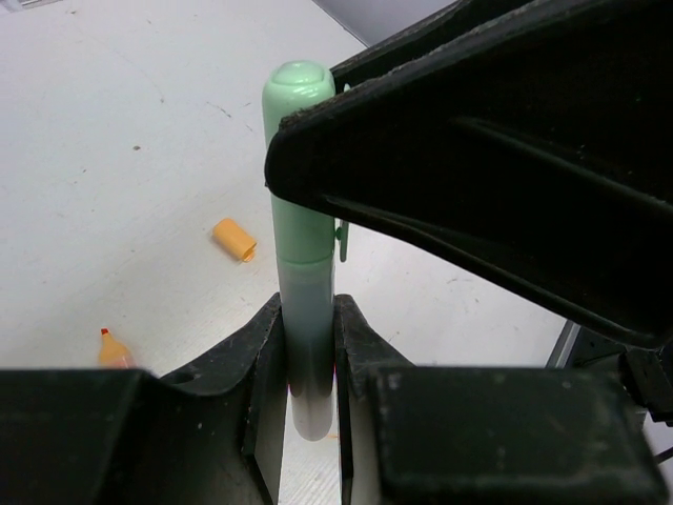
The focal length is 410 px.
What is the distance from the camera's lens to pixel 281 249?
0.10 meters

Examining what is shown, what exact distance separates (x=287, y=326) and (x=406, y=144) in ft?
0.20

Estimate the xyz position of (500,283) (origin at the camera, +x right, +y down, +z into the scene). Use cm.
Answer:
(3.3, 0.5, 8.0)

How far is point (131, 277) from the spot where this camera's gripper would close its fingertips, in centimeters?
27.3

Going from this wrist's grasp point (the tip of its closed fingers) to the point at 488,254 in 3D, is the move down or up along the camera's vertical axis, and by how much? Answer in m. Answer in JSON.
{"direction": "up", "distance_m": 0.017}

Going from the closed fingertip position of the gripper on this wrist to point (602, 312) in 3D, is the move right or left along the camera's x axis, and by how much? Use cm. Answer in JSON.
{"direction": "right", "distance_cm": 5.7}

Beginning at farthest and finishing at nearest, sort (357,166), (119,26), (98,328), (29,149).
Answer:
(119,26) > (29,149) > (98,328) > (357,166)

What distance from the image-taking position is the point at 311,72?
0.08 meters

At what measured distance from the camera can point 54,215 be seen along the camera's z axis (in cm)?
36.6

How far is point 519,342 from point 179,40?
548 millimetres

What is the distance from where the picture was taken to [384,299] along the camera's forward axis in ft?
1.43

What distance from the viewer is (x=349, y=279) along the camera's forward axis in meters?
0.43

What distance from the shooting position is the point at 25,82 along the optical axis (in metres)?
0.42

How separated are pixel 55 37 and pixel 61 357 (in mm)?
361

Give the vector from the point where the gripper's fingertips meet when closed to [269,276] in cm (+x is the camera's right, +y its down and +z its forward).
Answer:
(-5.3, 0.3, 25.8)

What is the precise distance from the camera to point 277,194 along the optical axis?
0.261 feet

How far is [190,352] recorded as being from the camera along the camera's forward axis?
352mm

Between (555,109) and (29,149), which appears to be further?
(29,149)

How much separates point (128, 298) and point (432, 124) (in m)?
0.35

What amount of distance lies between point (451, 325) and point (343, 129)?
412 millimetres

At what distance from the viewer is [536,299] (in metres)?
0.08

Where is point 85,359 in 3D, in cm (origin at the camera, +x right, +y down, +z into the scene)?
(-19.3, 8.1, 32.4)

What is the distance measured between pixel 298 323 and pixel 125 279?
0.30 m

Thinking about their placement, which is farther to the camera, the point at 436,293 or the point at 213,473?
the point at 436,293

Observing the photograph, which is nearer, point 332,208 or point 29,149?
point 332,208

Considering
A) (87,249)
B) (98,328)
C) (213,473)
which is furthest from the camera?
(87,249)

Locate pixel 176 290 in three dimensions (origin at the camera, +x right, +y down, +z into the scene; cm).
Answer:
(-13.7, 3.1, 37.1)
